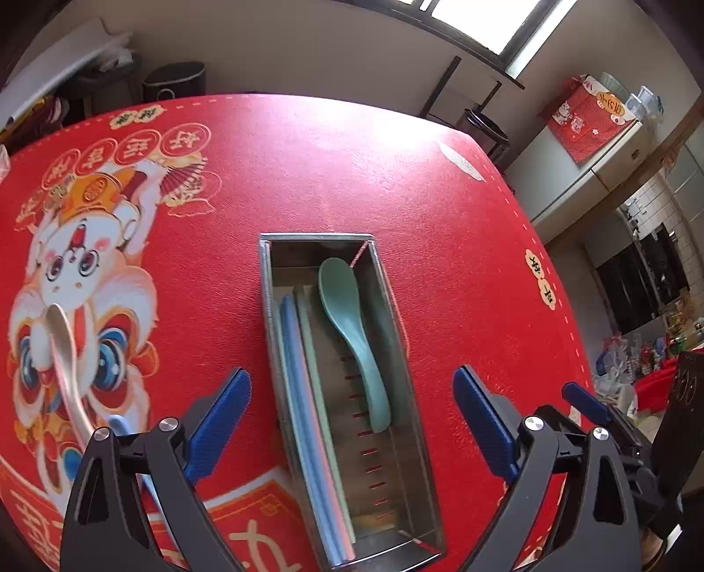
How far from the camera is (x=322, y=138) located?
0.337m

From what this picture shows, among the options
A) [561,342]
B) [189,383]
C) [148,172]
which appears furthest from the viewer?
[561,342]

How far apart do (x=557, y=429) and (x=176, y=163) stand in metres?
0.422

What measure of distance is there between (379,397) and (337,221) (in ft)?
0.587

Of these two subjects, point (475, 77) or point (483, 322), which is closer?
point (483, 322)

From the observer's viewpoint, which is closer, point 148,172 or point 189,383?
point 189,383

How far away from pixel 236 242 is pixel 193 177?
10.6cm

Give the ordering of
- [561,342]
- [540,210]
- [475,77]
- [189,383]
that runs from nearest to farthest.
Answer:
1. [189,383]
2. [561,342]
3. [475,77]
4. [540,210]

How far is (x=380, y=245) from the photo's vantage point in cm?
28.2

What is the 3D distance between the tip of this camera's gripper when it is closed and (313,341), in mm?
89

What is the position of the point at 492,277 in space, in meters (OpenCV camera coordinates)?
(0.191, -0.020, 0.327)

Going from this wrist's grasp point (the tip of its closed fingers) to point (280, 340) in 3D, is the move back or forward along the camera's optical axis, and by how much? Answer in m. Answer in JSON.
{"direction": "forward", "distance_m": 0.070}

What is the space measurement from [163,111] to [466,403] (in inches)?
19.72

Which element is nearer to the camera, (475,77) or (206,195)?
(206,195)

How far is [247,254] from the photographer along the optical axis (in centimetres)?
22.9

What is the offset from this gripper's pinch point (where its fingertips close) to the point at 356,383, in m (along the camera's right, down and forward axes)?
(0.005, 0.039, 0.080)

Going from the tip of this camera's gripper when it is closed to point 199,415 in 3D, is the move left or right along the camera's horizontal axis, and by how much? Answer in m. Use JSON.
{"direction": "left", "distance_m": 0.052}

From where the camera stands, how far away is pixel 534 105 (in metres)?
1.113

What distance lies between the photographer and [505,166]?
155.7 centimetres

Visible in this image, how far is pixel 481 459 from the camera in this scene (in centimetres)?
21.3

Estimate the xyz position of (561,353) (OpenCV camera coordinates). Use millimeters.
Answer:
(332, 95, 322)

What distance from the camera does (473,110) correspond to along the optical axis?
1025mm

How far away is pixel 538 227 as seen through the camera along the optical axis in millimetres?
1415

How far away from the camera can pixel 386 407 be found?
7.74 inches

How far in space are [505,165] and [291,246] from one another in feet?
6.540

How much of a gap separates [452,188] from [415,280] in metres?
0.211

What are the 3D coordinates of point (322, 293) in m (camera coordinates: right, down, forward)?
(-0.022, 0.000, 0.218)
